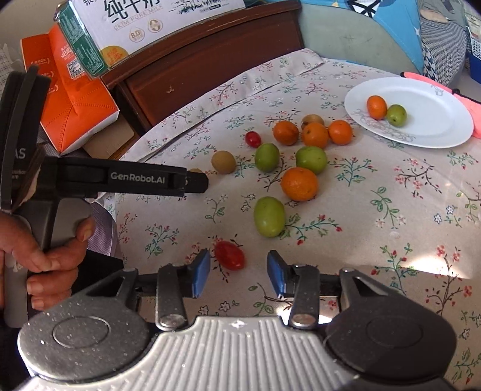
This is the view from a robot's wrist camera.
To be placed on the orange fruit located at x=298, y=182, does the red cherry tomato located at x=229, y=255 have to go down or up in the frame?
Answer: up
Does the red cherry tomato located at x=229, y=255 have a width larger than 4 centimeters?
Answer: no
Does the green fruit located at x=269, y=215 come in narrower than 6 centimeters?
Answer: yes
